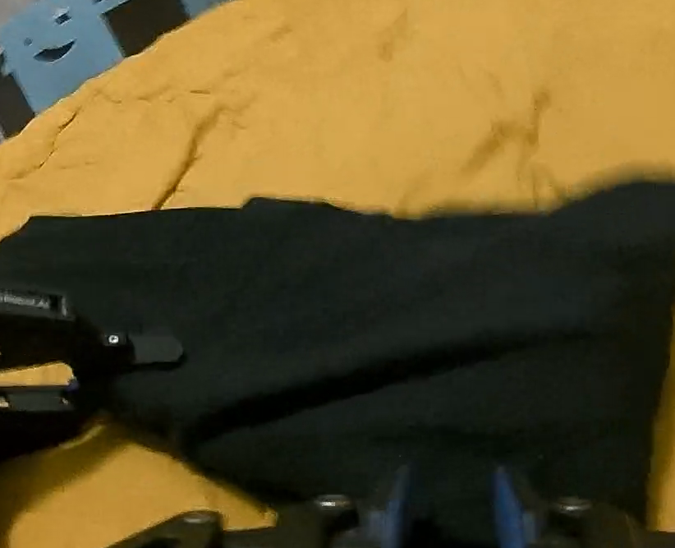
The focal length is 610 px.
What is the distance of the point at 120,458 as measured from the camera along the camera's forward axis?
276 mm

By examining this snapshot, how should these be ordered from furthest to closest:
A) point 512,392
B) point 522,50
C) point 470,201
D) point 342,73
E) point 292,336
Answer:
point 342,73
point 522,50
point 470,201
point 292,336
point 512,392

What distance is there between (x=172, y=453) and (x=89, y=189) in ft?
1.507

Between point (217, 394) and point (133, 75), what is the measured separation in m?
0.788

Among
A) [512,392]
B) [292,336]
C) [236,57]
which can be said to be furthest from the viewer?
[236,57]

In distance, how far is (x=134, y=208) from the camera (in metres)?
0.558

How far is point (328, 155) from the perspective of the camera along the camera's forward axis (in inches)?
19.36

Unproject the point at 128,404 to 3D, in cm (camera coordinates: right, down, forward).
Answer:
(-10.2, 6.0, 27.8)

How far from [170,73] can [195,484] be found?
0.743 metres

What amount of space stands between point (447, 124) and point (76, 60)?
1.993 m

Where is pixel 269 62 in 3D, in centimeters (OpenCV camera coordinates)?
(-9.8, -28.3, 78.8)

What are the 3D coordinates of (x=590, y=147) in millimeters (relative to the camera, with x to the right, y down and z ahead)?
(162, -85, 369)

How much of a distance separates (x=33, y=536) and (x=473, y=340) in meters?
0.223

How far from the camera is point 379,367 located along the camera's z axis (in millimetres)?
197

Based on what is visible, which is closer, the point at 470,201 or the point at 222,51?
the point at 470,201

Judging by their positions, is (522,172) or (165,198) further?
(165,198)

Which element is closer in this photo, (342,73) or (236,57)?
(342,73)

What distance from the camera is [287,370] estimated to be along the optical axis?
0.236 meters

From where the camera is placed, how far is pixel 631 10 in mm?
567

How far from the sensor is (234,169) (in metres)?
0.540

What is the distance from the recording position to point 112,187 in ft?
2.037

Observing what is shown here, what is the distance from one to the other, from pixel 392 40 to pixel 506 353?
0.609 m

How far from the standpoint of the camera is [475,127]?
44.7 centimetres
